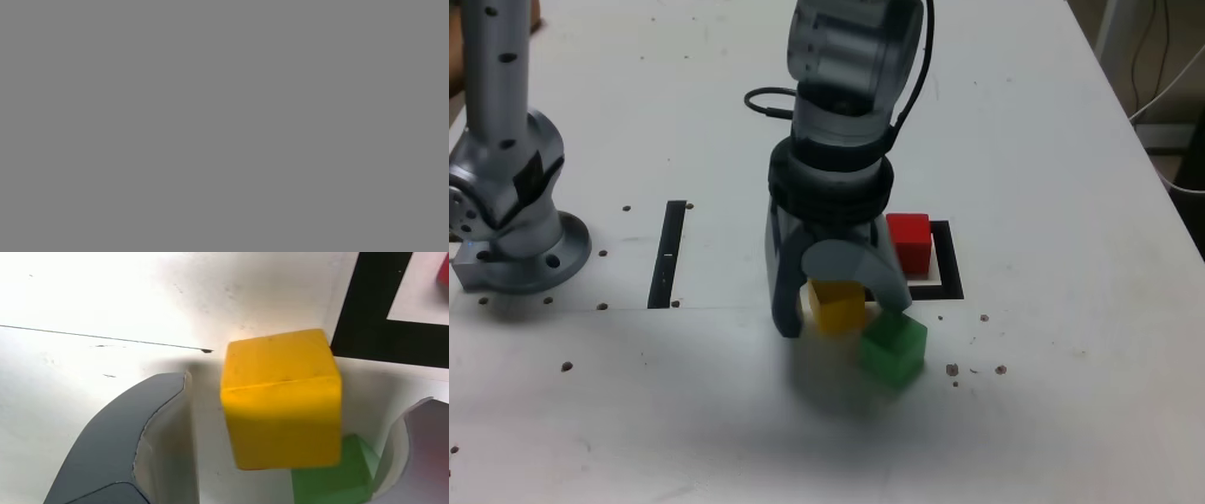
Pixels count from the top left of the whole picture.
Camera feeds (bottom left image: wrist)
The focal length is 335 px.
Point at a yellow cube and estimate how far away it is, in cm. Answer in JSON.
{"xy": [283, 397], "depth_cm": 10.9}
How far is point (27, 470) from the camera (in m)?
0.223
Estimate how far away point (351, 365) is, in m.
0.139
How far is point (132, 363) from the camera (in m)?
0.159
